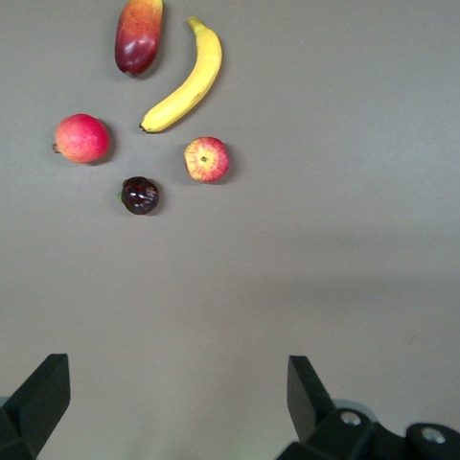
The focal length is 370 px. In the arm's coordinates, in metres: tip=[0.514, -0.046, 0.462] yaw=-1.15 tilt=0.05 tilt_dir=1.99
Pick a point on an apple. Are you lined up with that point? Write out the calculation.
Apple: pixel (205, 155)
Spot straight below the gripper: (210, 246)
Error right in the picture ≈ -0.002 m
Error up in the picture ≈ 0.143 m
Picture right, in the arm's axes = (cos(yaw), sin(yaw)) = (cos(-1.15), sin(-1.15)) = (0.408, -0.913)
Picture up, in the arm's axes = (-sin(yaw), cos(yaw)) = (0.913, 0.408)
Move = error right · picture right + error up · picture up = -0.002 · (0.408, -0.913) + 0.143 · (0.913, 0.408) = (0.130, 0.060) m
New position = tip + move = (0.514, -0.046) + (0.130, 0.060) = (0.644, 0.014) m
Length of the move = √(0.130² + 0.060²) = 0.143 m
Lined up (within 0.02 m)? 0.143 ≥ 0.02, so no
